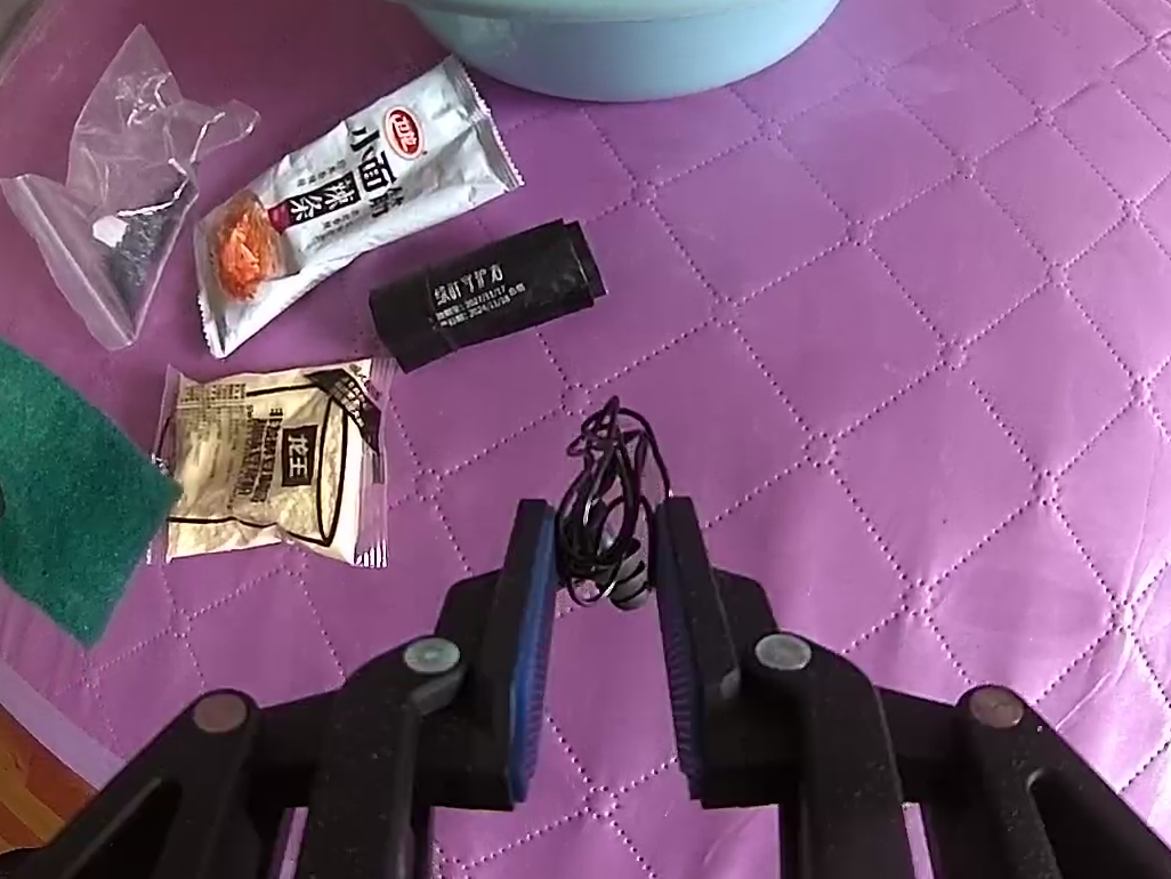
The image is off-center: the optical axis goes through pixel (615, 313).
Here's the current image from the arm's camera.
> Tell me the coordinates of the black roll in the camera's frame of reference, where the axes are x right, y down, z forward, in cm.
-3.9, -1.4, 23.2
